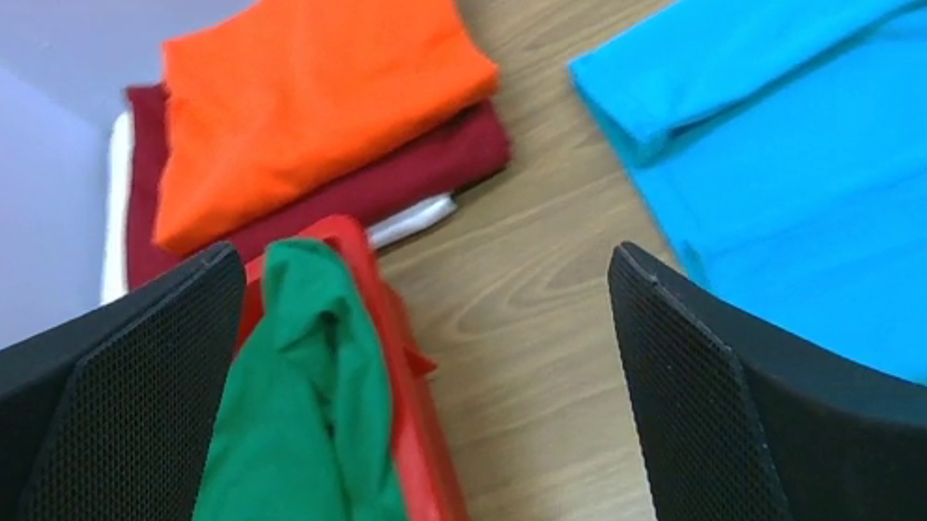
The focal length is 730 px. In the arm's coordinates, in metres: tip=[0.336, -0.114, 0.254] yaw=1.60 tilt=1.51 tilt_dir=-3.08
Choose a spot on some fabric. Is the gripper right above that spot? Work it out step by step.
Fabric: pixel (825, 124)
Going straight down, the gripper lands at: (671, 492)
Error right in the picture ≈ 0.109 m
Error up in the picture ≈ 0.164 m
Picture right, in the arm's axes = (cos(yaw), sin(yaw)) = (cos(1.60), sin(1.60)) = (-0.029, 1.000)
Picture up, in the arm's axes = (-sin(yaw), cos(yaw)) = (-1.000, -0.029)
Move = error right * picture right + error up * picture up = 0.109 * (-0.029, 1.000) + 0.164 * (-1.000, -0.029) = (-0.167, 0.104) m
New position = tip + move = (0.336, -0.114) + (-0.167, 0.104) = (0.169, -0.010) m
Distance to move = sqrt((-0.167)^2 + 0.104^2) = 0.197 m
Lined up (within 0.02 m)? 0.197 >= 0.02, so no
